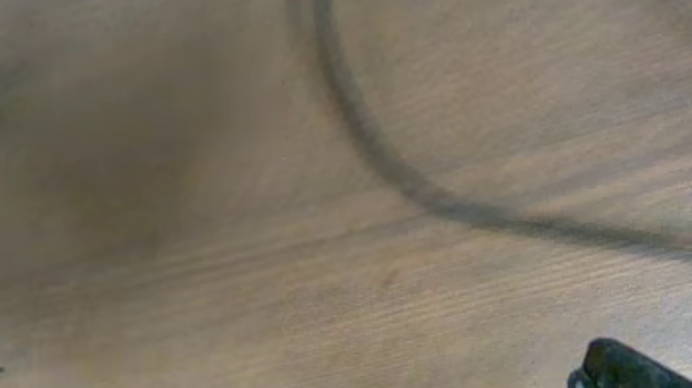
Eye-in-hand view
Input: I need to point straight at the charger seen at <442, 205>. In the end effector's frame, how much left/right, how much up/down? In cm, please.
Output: 7.0 cm to the right; 7.2 cm down
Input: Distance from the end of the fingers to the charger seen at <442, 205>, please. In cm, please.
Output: approximately 19.5 cm
